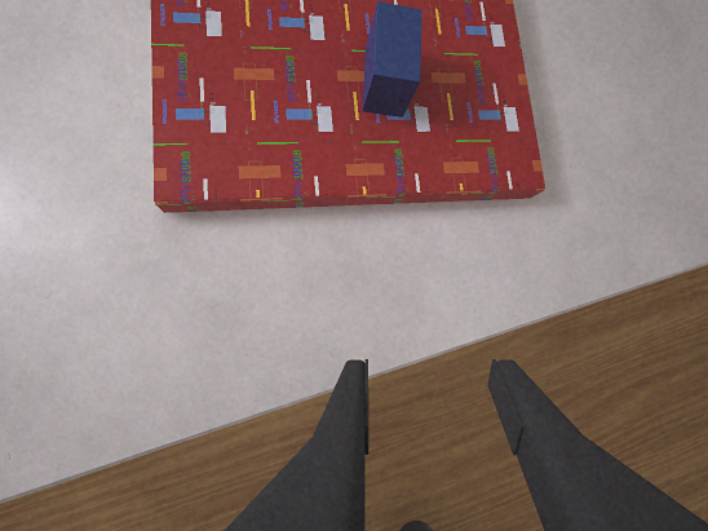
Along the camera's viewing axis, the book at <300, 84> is 8.8 in out.
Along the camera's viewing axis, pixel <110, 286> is 8.1 in out.
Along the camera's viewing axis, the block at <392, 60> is 7.8 in out.
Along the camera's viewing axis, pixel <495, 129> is 9.4 in out.
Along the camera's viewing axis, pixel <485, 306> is 9.3 in out.
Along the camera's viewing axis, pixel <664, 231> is 10.4 in out.
